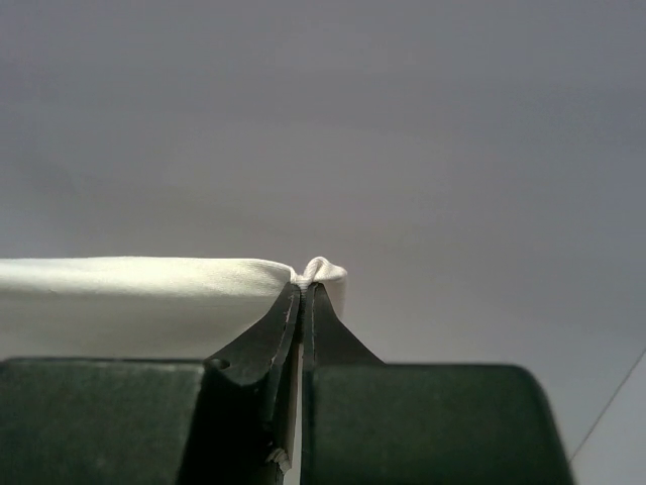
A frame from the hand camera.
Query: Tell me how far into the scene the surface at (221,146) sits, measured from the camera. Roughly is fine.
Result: 0.49 meters
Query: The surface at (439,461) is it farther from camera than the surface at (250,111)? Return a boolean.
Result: false
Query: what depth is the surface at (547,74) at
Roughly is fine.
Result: 0.31 meters
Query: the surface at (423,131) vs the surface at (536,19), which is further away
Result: the surface at (423,131)
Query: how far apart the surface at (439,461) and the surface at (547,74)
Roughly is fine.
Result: 0.36 meters
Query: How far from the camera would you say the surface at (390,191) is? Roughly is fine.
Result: 0.43 meters
